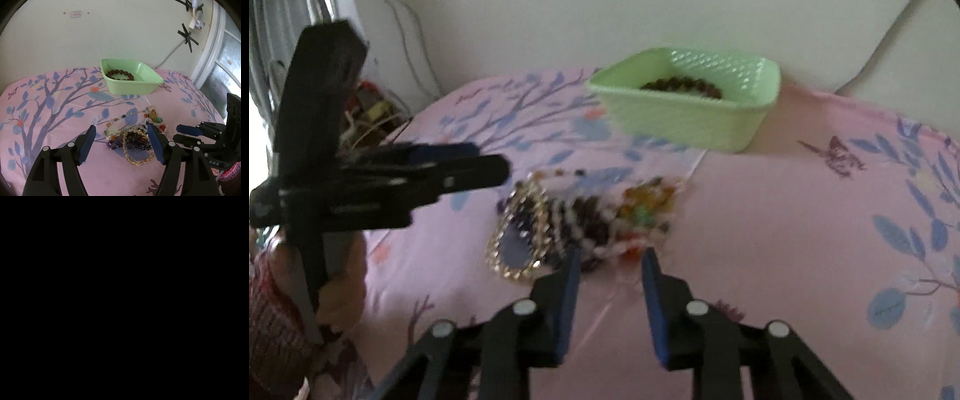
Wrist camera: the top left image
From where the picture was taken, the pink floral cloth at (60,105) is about 18.6 centimetres away.
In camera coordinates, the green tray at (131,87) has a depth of 22.7 centimetres.
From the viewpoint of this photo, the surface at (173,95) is 30.7 centimetres away.
